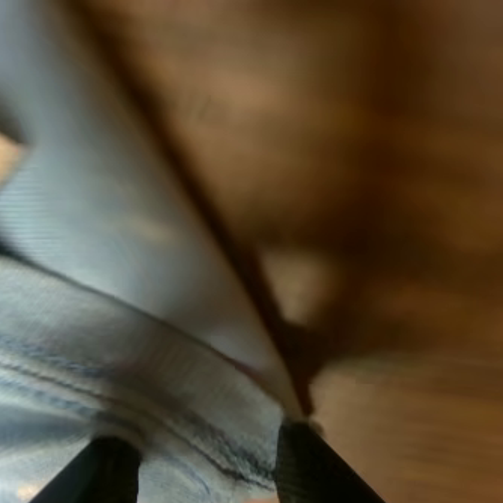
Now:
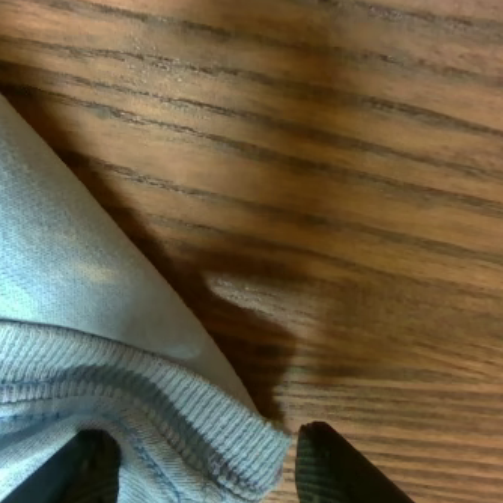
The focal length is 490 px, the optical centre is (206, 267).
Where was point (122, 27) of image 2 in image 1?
out of view
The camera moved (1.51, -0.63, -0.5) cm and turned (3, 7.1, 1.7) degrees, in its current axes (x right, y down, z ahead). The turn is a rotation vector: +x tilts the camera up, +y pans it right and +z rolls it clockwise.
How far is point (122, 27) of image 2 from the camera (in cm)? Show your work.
Same point in image 1: out of view, so can't triangulate
Depth by eye ≈ 8.3 cm
